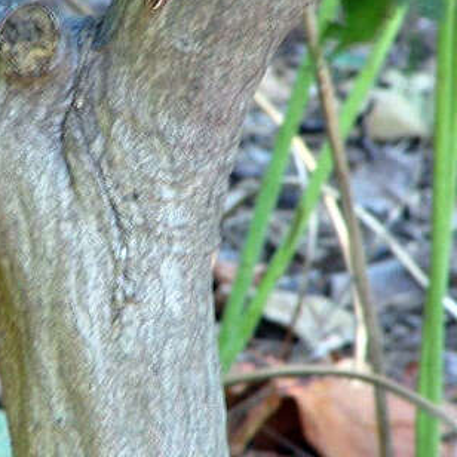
Taking depth into account, the bark knot at 28,40 and the thin green stem at 273,184 are twenty-nine centimetres apart.
